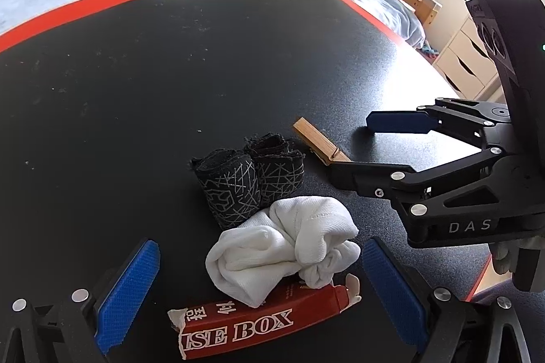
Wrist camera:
Counting pixel columns from the left edge, does the wooden clothespin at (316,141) sit in a higher-numbered column than the black patterned sock at (227,174)? Format: JSON
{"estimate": "yes"}
Suppose a leash fixed at the camera lets a toy go as far as the wooden clothespin at most. Could the toy get to the black patterned sock at (227,174)? Format: JSON
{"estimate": "yes"}
To push the black patterned sock at (227,174) away from the wooden clothespin, should I put my hand on the right or left side of the black patterned sock at (227,174), as seen from the camera? Format: JSON
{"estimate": "right"}
If the gripper always grabs whichever remaining object is closest to the camera, would it grab the wooden clothespin earlier than the black patterned sock at (227,174)? Format: JSON
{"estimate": "no"}
